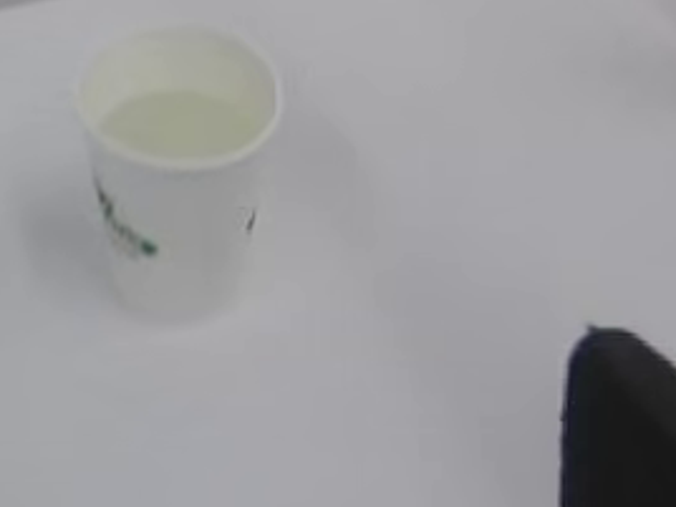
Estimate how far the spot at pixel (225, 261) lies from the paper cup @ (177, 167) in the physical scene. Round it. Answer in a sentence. As the crow flies, the paper cup @ (177, 167) to the spot at pixel (225, 261) is 3 in.
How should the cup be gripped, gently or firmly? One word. Gently
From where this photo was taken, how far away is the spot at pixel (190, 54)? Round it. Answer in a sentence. The camera is separated from the spot at pixel (190, 54) by 20 in.
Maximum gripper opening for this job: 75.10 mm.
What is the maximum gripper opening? 75.10 mm
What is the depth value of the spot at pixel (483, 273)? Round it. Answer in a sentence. From the viewpoint of this photo, the spot at pixel (483, 273) is 23 in away.
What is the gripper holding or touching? Nothing visible
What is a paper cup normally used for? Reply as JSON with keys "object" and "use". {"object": "paper cup", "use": "holding drinks"}
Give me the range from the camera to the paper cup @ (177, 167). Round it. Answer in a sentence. The paper cup @ (177, 167) has a depth from the camera of 18 in.
